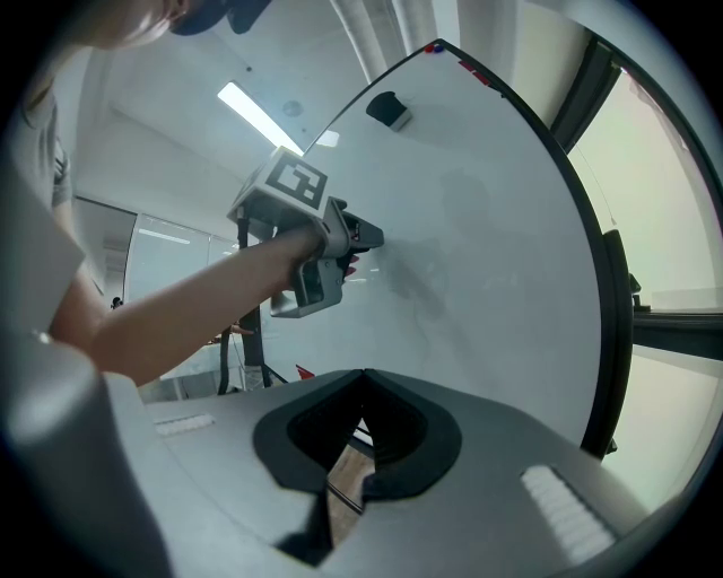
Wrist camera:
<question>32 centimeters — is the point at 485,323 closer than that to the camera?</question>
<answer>yes</answer>
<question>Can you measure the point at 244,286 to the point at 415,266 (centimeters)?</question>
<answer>22 centimeters</answer>
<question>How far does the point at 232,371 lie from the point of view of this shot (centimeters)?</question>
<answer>174 centimeters</answer>
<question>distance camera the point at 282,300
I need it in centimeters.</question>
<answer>18 centimeters</answer>
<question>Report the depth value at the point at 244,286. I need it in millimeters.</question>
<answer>130 millimeters</answer>
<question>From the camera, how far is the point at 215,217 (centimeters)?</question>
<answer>214 centimeters</answer>
